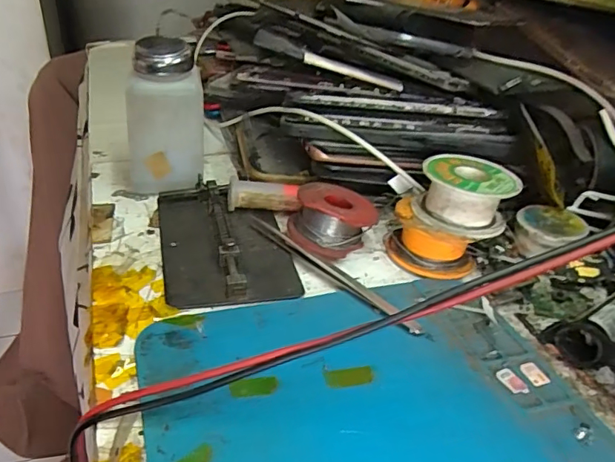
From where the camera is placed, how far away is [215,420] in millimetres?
214

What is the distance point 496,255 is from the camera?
33.7cm

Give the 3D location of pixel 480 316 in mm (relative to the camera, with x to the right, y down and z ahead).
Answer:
(92, 47, 293)

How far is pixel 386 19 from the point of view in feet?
1.303

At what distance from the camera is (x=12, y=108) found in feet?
4.032

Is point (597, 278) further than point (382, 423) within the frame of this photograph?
Yes

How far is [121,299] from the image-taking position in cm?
26.8

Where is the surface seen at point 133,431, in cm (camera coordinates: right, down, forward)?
(-7.5, 8.6, 20.5)

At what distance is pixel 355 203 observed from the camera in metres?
0.326

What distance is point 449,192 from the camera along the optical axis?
0.990ft

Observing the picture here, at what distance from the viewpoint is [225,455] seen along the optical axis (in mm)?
202

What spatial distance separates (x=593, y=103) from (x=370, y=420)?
265 millimetres

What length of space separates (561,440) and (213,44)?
1.706 ft

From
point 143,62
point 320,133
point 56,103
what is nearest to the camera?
point 143,62

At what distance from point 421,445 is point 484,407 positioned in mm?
40

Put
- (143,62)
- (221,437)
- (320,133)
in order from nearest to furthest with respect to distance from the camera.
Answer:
(221,437), (143,62), (320,133)

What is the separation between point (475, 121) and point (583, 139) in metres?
0.066

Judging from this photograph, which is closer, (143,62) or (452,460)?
(452,460)

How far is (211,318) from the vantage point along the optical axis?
0.263m

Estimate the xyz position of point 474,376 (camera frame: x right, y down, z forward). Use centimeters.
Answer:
(7.9, 7.1, 25.8)

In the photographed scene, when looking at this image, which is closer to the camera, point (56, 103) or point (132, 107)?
point (132, 107)

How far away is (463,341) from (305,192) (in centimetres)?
12.4

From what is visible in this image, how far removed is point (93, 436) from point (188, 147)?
0.662 ft
